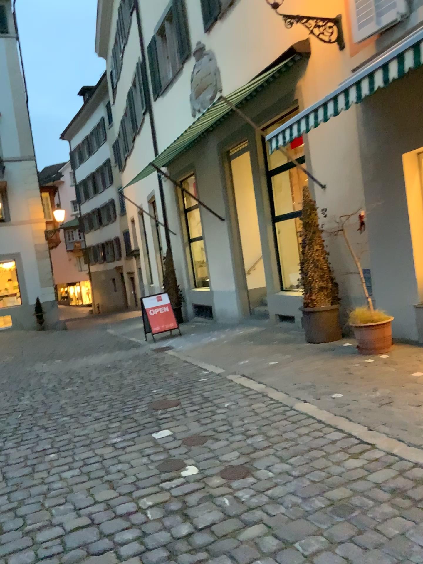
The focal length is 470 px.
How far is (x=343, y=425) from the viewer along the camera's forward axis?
11.4ft

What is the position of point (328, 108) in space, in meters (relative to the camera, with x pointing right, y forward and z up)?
(1.08, 4.31, 1.55)

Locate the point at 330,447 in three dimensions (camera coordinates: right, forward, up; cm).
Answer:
(81, 314, -115)

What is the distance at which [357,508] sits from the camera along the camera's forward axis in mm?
2355

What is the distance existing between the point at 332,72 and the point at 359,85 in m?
0.61

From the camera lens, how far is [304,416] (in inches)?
150

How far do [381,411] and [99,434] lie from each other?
7.52 ft

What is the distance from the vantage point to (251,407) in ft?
13.9

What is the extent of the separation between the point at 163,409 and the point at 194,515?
6.56 ft

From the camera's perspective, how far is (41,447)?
376 cm

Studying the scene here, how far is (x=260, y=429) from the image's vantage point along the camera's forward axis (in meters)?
3.67

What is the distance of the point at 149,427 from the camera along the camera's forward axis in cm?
399

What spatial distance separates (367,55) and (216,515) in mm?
3587

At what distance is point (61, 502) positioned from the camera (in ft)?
9.20

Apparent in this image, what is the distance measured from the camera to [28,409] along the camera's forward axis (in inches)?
192

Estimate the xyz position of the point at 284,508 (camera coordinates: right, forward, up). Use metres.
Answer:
(0.39, 2.44, -1.22)
